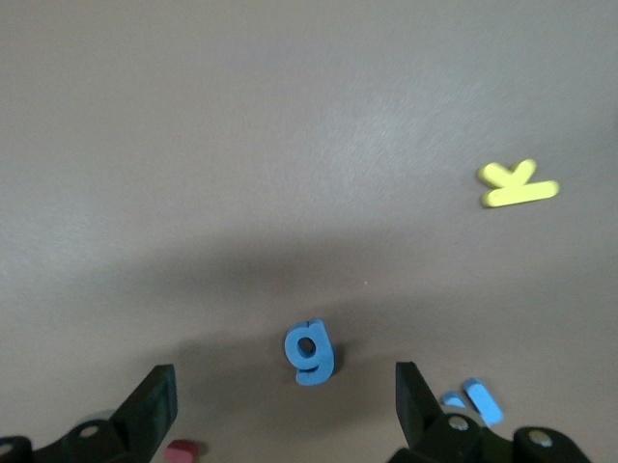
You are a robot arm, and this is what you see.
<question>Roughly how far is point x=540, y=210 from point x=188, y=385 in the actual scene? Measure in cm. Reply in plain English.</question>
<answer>It's about 21.5 cm.</answer>
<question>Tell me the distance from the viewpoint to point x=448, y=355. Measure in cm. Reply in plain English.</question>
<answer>Estimated at 20.2 cm.</answer>
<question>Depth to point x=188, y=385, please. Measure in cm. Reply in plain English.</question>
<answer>Estimated at 21.3 cm.</answer>
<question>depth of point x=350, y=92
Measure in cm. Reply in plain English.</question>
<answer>The camera is 19.4 cm from point x=350, y=92.</answer>
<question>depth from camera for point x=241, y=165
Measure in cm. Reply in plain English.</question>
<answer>Estimated at 20.1 cm.</answer>
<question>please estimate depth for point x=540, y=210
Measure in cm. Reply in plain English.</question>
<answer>That's 19.3 cm.</answer>
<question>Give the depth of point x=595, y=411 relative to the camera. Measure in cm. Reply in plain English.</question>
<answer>Approximately 20.0 cm.</answer>
